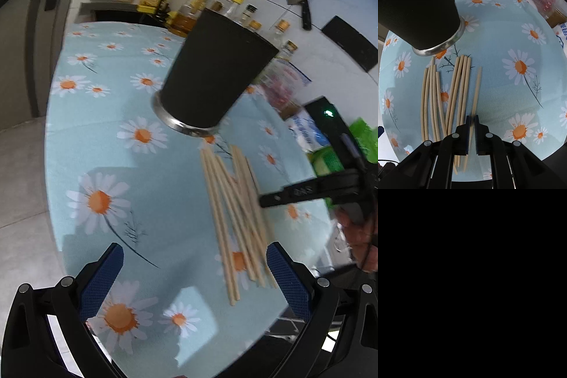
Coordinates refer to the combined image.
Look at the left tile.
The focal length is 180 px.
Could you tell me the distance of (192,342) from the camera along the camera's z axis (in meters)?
0.123

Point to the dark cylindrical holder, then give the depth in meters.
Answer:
(215, 76), 0.169 meters

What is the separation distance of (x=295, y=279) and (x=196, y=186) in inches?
6.04

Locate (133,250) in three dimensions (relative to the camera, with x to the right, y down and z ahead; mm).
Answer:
(-49, 54, 146)

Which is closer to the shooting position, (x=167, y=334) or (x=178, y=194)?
(x=167, y=334)

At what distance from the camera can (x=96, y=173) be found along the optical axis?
6.38 inches

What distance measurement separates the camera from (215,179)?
22.3cm

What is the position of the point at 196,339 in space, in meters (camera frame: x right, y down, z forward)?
(0.006, 0.142, 0.126)

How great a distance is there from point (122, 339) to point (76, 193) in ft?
0.452

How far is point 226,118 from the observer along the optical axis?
1.006 ft

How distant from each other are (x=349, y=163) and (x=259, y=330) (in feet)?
0.661

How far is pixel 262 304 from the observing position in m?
0.169

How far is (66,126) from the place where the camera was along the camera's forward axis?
0.547 ft

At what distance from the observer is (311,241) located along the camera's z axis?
261mm

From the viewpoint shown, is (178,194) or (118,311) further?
(178,194)

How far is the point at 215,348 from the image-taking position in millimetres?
126

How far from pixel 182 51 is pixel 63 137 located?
0.555 feet

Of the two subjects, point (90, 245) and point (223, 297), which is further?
point (223, 297)
